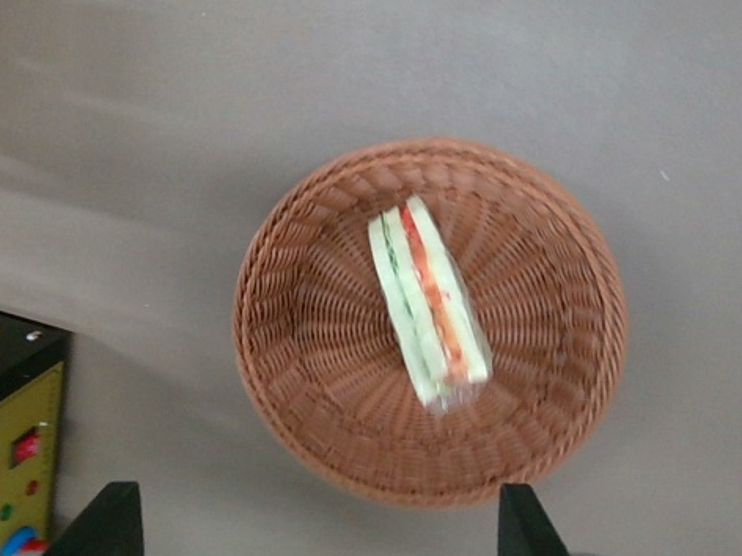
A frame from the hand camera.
Before I do anything, I need to know how wide the round reddish-brown wicker basket is. (in meters) Return JSON.
=> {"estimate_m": 0.29}
From the camera's point of view, is the round reddish-brown wicker basket or the sandwich farther away? Return JSON.
=> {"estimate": "round reddish-brown wicker basket"}
